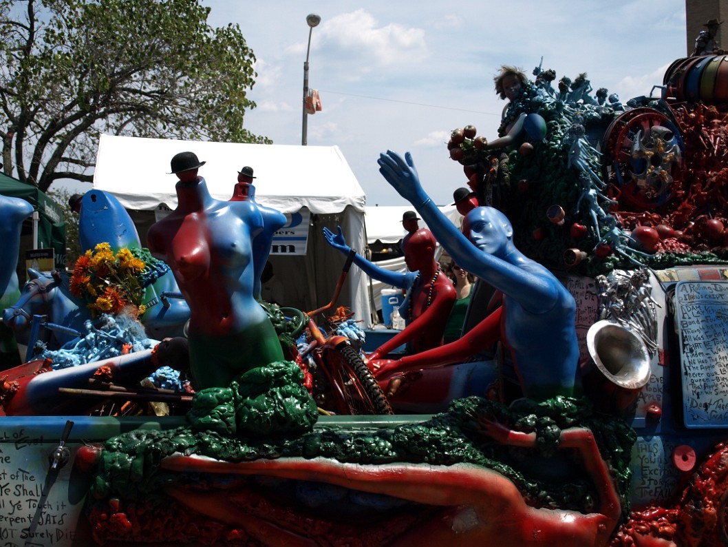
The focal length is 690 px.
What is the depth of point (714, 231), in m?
3.480
